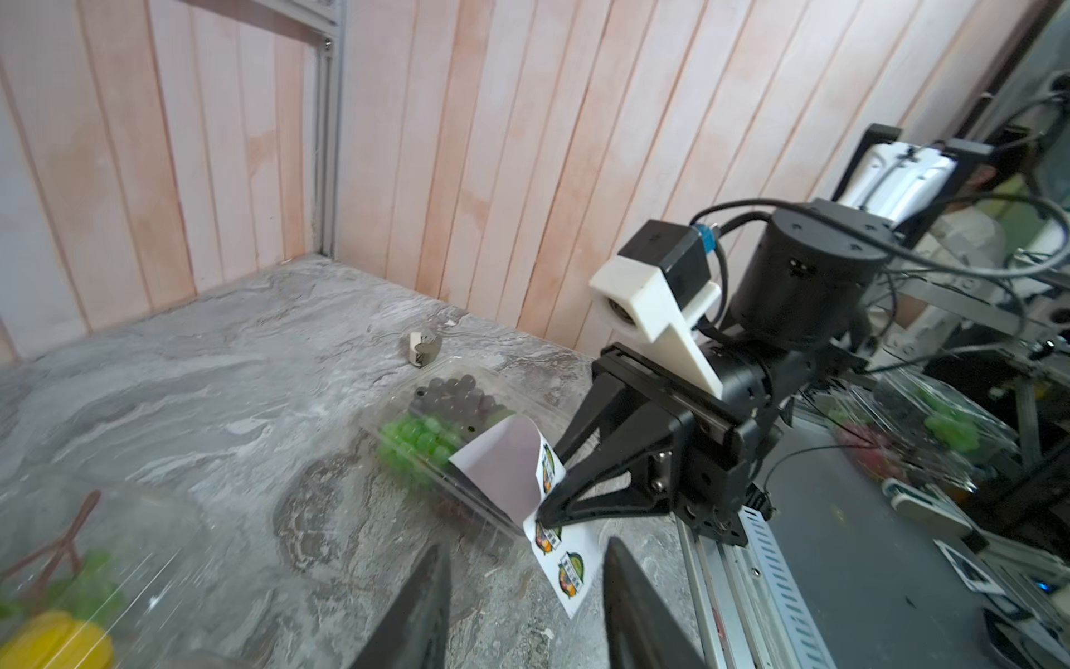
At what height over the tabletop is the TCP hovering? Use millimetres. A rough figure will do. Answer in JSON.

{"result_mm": 237}

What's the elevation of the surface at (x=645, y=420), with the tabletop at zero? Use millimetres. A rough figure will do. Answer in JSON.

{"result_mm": 213}

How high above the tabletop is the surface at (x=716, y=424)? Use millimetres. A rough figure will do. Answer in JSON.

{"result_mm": 226}

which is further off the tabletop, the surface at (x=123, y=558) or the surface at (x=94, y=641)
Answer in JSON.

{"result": "surface at (x=94, y=641)"}

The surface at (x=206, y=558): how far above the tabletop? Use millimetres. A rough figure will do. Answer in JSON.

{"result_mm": 0}

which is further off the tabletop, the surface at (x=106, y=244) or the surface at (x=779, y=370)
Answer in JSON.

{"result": "surface at (x=779, y=370)"}

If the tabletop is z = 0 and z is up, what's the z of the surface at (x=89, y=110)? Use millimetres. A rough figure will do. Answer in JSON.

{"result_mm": 211}

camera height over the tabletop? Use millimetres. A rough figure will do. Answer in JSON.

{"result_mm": 324}

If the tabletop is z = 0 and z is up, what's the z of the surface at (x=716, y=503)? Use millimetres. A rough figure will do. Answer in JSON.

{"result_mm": 187}

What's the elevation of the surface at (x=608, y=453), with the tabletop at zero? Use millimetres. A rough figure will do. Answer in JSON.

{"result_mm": 196}

